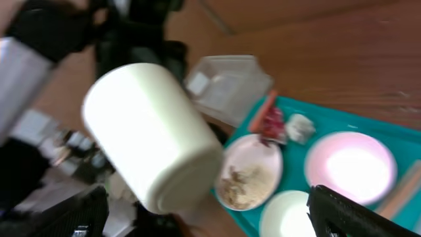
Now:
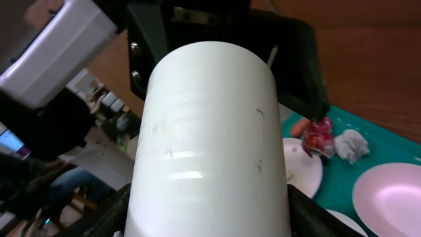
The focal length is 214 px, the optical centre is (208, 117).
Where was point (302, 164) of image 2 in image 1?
[264, 155]
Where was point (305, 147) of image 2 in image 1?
[263, 140]
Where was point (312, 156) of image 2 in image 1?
[269, 146]
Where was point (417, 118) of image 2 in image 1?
[344, 92]
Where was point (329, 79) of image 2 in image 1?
[273, 74]
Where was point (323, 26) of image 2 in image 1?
[260, 29]
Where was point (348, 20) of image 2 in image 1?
[278, 20]
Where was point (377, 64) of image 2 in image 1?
[308, 53]
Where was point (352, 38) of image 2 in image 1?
[284, 34]
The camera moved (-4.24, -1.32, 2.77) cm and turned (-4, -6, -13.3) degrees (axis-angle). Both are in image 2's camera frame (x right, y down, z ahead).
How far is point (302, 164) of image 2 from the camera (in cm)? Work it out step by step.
Same point in image 1: (264, 155)
Lens distortion: small
With the camera's turn undone = (264, 155) rotated by (4, 6, 13.3) degrees = (279, 155)
Disparity in x = 279 − 302 = -23 px
Pixels from centre = 279 − 208 = 71 px
Depth = (focal length × move right − pixels from centre × move ahead) / disparity = (214 × (-4.24) − 71 × 2.77) / (-23) = (-907.36 − 196.67) / (-23) = -1104.03 / (-23) = 48.0 cm
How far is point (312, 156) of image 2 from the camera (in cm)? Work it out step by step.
Same point in image 1: (269, 146)
Lens distortion: small
With the camera's turn undone = (269, 146) rotated by (4, 6, 13.3) degrees = (286, 148)
Disparity in x = 286 − 312 = -26 px
Pixels from centre = 286 − 208 = 78 px
Depth = (focal length × move right − pixels from centre × move ahead) / disparity = (214 × (-4.24) − 78 × 2.77) / (-26) = (-907.36 − 216.06) / (-26) = -1123.42 / (-26) = 43.2 cm
